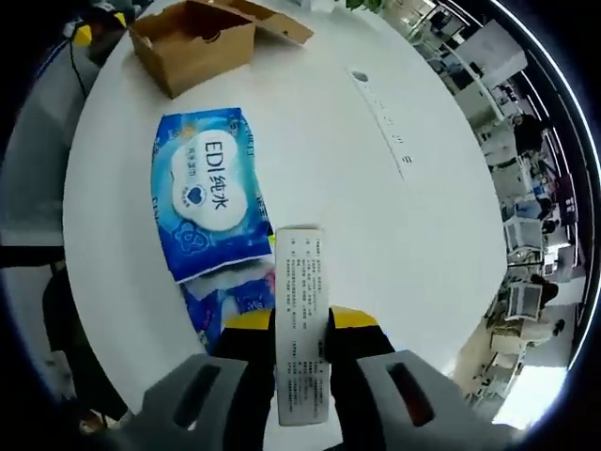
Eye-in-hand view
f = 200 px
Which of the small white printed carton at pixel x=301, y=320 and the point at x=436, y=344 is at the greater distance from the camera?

point at x=436, y=344

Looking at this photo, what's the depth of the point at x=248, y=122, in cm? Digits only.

24

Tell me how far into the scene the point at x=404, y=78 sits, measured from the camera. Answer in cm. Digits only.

39

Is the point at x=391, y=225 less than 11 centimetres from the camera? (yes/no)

No.

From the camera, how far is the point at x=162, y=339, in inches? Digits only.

6

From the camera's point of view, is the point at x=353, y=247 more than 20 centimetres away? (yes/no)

Yes.

